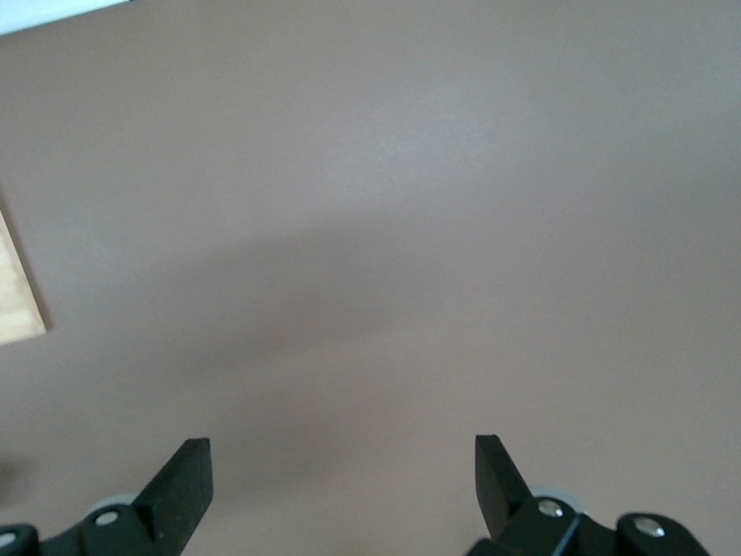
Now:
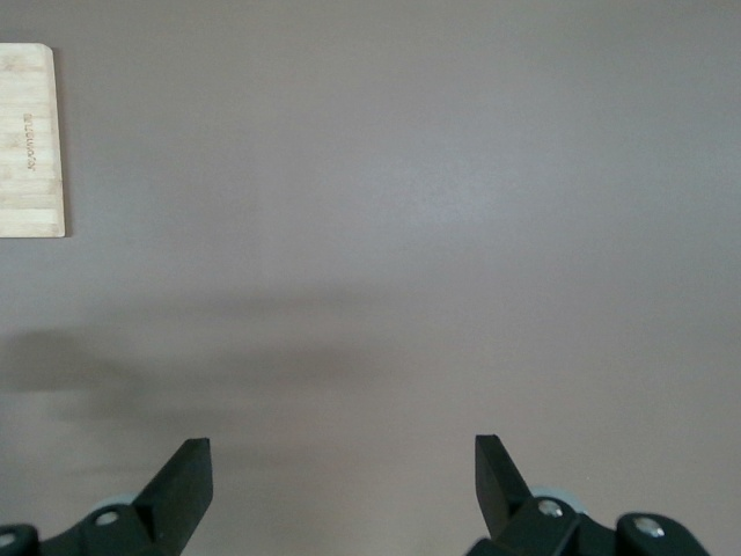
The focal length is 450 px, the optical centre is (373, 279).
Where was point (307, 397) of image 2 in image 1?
[324, 427]
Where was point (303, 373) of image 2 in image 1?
[316, 406]
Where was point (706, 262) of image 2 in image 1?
[685, 211]
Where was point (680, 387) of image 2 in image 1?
[678, 336]
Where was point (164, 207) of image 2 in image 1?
[137, 280]
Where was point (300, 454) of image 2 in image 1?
[331, 480]
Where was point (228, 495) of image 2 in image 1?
[272, 531]
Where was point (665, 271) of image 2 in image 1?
[646, 230]
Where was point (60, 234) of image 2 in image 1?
[41, 330]
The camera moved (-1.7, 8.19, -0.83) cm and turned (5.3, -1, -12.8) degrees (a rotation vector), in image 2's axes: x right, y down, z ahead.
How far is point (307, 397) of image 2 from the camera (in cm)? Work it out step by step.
In image 1: (324, 427)
Lens distortion: small
Corrected for the turn = (324, 427) rotated by (-5.3, 1, 12.8) degrees = (293, 460)
Shift in y = 460 - 397 = 63 px
Pixels from centre = 460 - 279 = 181 px
Depth = (focal length * move down - pixels from centre * move ahead) / shift = (450 * 8.19 - 181 * (-0.83)) / 63 = (3685.5 - (-150.23)) / 63 = 3835.73 / 63 = 60.9 cm
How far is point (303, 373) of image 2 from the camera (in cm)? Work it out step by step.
In image 1: (316, 406)
Lens distortion: small
Corrected for the turn = (316, 406) rotated by (-5.3, 1, 12.8) degrees = (290, 436)
Shift in y = 436 - 373 = 63 px
Pixels from centre = 436 - 279 = 157 px
Depth = (focal length * move down - pixels from centre * move ahead) / shift = (450 * 8.19 - 157 * (-0.83)) / 63 = (3685.5 - (-130.31)) / 63 = 3815.81 / 63 = 60.6 cm
